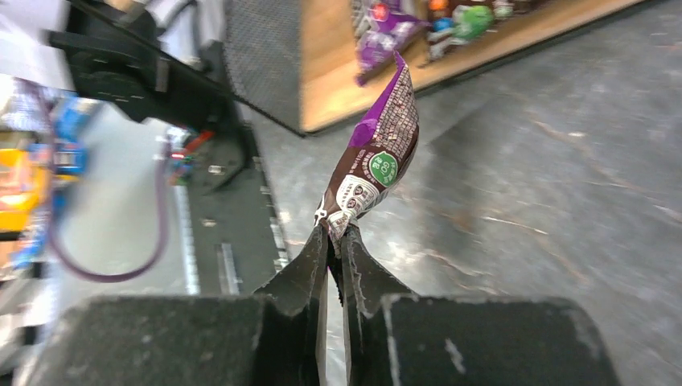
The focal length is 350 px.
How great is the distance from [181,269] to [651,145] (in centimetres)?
38.8

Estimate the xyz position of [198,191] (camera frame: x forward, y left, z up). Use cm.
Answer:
(37.5, 15.2, 0.3)

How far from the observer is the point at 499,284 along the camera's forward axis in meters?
0.19

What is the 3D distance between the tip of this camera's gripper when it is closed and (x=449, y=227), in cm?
9.8

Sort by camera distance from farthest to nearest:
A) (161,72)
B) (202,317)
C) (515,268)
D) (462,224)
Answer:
1. (161,72)
2. (462,224)
3. (515,268)
4. (202,317)

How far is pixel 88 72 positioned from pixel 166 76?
6.1 cm

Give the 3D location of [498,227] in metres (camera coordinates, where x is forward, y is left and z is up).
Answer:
(0.201, -0.092, -0.019)

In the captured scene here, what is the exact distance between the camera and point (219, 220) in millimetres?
344

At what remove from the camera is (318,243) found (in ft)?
0.39

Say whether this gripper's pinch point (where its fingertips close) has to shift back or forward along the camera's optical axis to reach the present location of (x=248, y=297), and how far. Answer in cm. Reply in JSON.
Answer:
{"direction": "back", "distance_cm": 11.5}

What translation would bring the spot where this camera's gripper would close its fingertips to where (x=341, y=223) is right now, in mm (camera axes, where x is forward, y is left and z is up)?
(-15, -2, 6)

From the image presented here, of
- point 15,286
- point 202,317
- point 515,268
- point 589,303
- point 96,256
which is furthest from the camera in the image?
point 15,286

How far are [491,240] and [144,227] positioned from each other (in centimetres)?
40.4

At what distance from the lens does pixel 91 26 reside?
27.3 centimetres

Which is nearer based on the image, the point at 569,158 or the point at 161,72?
the point at 569,158

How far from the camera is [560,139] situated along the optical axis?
0.632ft

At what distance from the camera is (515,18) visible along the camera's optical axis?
0.20 meters

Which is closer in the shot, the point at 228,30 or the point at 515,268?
the point at 515,268

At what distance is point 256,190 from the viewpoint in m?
0.33

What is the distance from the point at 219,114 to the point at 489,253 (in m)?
0.30

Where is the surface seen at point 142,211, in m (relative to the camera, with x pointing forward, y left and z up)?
(0.442, 0.251, -0.023)

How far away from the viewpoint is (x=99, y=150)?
57.5 centimetres

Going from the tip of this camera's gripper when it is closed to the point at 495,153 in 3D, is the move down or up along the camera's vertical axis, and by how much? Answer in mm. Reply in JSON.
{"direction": "up", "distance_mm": 42}

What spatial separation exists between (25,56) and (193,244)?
0.20 m

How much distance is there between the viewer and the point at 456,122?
0.756 ft

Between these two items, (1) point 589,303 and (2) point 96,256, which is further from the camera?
(2) point 96,256

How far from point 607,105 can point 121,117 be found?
62.3 cm
